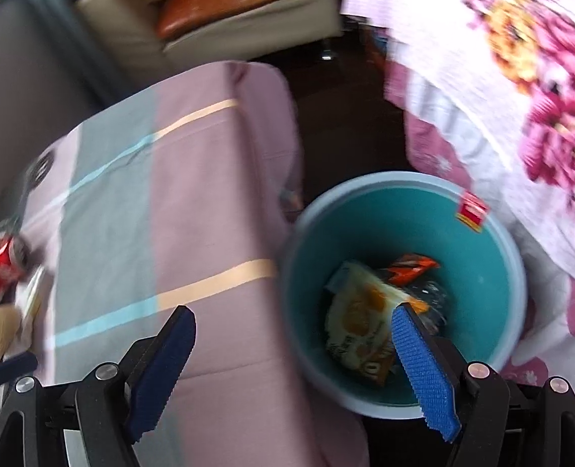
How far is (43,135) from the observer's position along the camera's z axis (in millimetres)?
712

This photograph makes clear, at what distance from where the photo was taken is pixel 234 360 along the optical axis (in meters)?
0.204

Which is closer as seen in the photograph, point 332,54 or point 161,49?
point 161,49

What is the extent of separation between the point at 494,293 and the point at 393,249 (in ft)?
0.504

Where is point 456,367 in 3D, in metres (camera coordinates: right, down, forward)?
(0.049, 0.039, 0.074)

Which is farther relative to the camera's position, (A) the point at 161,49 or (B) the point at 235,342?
(A) the point at 161,49

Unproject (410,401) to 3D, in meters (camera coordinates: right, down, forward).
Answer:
(0.106, 0.147, 0.226)

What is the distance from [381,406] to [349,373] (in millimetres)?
157

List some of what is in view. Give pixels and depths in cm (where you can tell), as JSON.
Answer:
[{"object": "pink flowered quilt", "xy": [565, 115]}, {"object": "cream sofa", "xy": [218, 12], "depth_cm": 81.9}]

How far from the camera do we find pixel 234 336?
0.694 feet

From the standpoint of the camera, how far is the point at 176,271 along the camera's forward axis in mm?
247

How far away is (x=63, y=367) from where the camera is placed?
23.3 centimetres

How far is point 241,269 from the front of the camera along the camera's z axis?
0.234 metres

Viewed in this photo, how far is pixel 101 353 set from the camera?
230 millimetres

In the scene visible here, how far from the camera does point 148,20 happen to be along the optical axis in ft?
2.729

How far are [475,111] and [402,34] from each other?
204 mm

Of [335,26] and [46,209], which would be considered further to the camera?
[335,26]

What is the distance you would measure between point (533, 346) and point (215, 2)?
1.195 m
